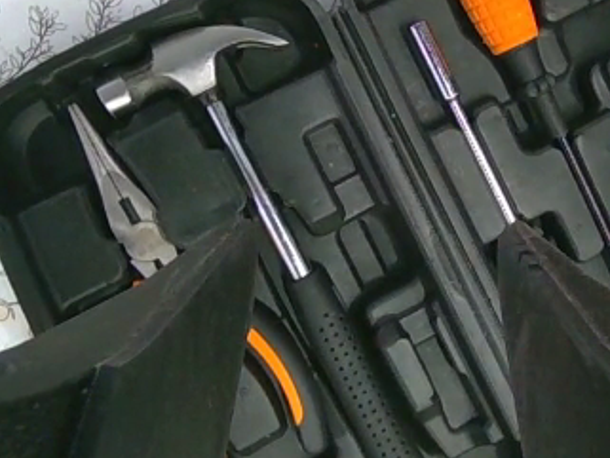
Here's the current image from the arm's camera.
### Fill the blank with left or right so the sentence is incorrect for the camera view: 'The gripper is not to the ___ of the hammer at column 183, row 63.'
Right

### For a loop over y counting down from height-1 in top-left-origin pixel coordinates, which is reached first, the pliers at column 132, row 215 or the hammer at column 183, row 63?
The pliers

